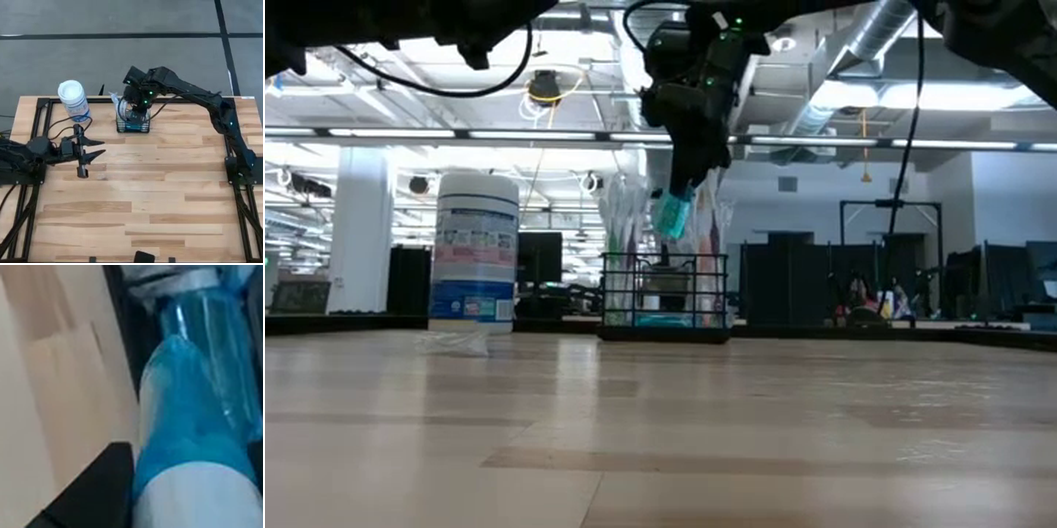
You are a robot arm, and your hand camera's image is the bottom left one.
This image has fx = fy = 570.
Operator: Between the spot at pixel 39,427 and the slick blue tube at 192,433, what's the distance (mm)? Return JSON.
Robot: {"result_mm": 201}
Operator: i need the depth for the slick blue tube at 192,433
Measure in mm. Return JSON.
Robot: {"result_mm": 96}
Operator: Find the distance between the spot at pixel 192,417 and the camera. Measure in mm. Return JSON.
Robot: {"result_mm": 103}
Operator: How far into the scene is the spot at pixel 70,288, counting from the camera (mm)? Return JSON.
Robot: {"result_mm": 283}
